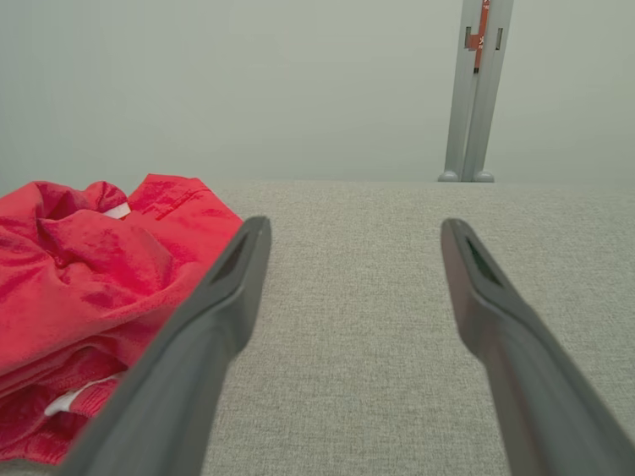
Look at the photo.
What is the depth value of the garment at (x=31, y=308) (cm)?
19.4
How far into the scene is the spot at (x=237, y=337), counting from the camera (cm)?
8.3
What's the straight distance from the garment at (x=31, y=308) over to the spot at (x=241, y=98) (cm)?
60.4
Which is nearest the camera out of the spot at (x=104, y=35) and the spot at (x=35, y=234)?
spot at (x=35, y=234)
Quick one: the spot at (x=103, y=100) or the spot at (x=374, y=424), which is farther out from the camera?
spot at (x=103, y=100)
